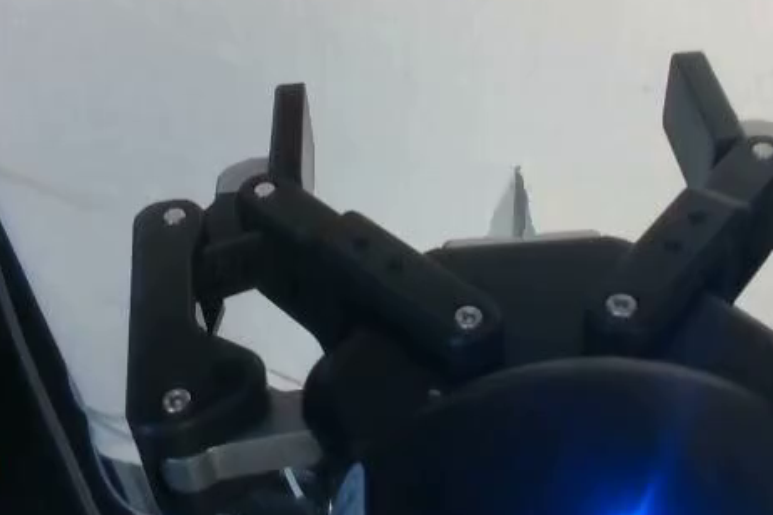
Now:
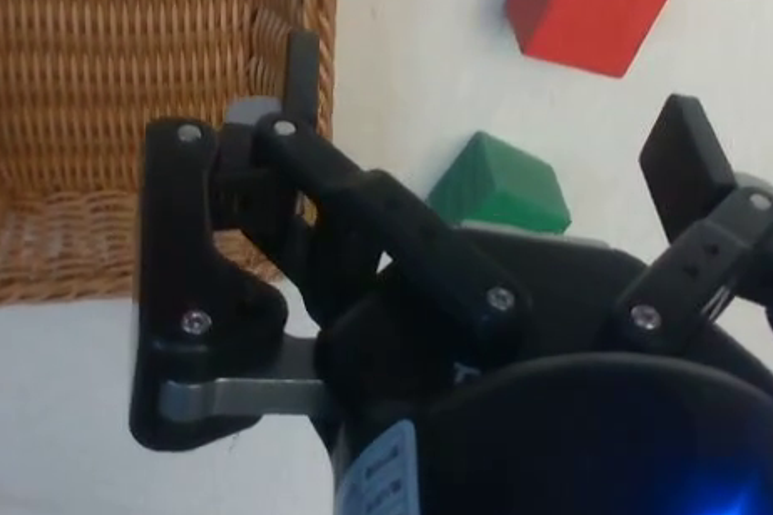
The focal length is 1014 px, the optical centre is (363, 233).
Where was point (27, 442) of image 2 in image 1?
[96, 108]
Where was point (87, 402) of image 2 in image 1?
[152, 65]
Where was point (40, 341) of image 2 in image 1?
out of view
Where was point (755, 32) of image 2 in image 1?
out of view
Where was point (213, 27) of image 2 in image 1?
out of view
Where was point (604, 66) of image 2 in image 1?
out of view
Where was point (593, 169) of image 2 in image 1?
out of view
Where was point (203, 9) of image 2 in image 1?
out of view
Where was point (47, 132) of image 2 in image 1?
out of view
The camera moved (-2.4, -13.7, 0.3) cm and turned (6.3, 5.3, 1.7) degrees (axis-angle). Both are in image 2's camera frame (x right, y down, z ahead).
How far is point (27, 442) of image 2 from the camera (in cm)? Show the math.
Match in image 1: (96, 108)
Lens distortion: small
Corrected for the turn = (96, 108) rotated by (-6.3, -5.3, -1.7) degrees = (-7, 228)
Parallax in y = 228 − 442 = -214 px
Pixels from centre = 228 − 233 = -5 px
Depth = (focal length × move down − pixels from centre × move ahead) / parallax = (1014 × (-13.7) − (-5) × 0.3) / (-214) = (-13891.8 − (-1.5)) / (-214) = -13890.3 / (-214) = 64.9 cm
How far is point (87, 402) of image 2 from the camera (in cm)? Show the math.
Match in image 1: (152, 65)
Lens distortion: small
Corrected for the turn = (152, 65) rotated by (-6.3, -5.3, -1.7) degrees = (52, 183)
Parallax in y = 183 − 402 = -219 px
Pixels from centre = 183 − 233 = -50 px
Depth = (focal length × move down − pixels from centre × move ahead) / parallax = (1014 × (-13.7) − (-50) × 0.3) / (-219) = (-13891.8 − (-15)) / (-219) = -13876.8 / (-219) = 63.4 cm
